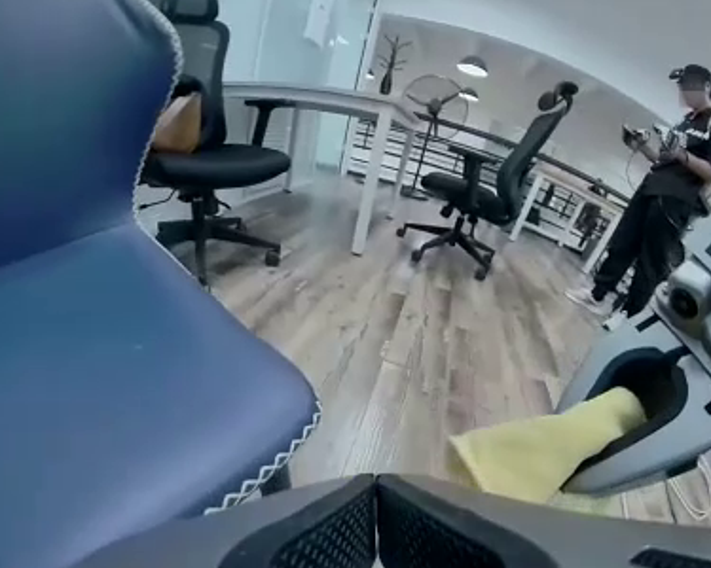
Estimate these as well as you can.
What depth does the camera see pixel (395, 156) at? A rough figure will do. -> approx. 133 inches
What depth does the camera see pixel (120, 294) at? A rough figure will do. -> approx. 9 inches
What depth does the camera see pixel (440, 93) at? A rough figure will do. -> approx. 115 inches
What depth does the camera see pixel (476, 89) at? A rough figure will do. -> approx. 138 inches
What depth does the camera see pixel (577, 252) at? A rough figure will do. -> approx. 123 inches
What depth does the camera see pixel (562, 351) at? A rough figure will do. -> approx. 42 inches
